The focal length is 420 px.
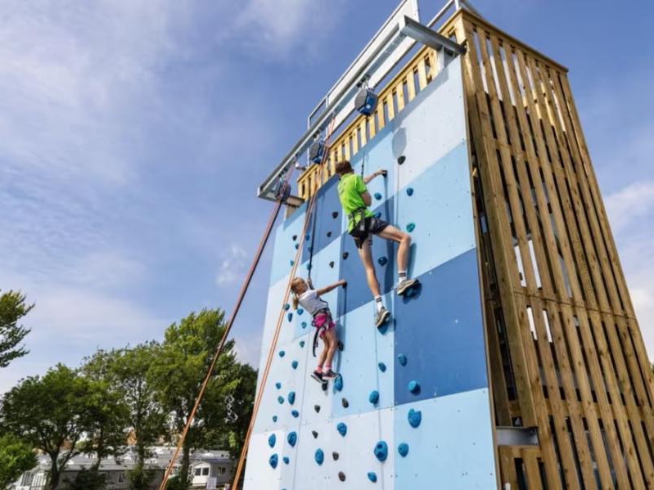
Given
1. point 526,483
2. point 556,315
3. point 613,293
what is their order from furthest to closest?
point 613,293 > point 556,315 > point 526,483

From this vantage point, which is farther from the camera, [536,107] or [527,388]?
[536,107]

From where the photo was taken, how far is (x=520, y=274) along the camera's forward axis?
11.5 feet

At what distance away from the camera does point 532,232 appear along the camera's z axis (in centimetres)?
373

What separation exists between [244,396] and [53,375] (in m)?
9.05

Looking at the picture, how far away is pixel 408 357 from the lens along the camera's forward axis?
3.60 m

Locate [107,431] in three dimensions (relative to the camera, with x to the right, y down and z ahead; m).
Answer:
(-9.96, 8.48, 19.29)

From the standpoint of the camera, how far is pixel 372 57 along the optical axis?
5.23 m

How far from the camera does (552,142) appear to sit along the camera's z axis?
15.3ft

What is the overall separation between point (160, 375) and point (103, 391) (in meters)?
2.35

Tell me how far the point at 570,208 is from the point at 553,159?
61 cm

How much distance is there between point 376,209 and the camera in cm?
477

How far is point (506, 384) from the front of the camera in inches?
131

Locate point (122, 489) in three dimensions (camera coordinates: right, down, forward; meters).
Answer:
(-14.12, 16.92, 29.31)

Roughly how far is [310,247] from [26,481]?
38.9 meters

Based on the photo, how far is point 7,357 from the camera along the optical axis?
15990 mm

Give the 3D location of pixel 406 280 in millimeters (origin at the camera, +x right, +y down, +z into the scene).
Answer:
(740, 327, 3851)

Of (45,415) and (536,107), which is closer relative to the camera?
(536,107)

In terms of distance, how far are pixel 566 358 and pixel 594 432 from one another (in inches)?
21.7

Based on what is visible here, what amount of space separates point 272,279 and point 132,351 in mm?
17735

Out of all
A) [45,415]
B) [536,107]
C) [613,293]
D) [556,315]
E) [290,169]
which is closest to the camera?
[556,315]

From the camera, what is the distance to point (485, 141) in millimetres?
3880

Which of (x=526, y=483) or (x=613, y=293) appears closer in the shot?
(x=526, y=483)
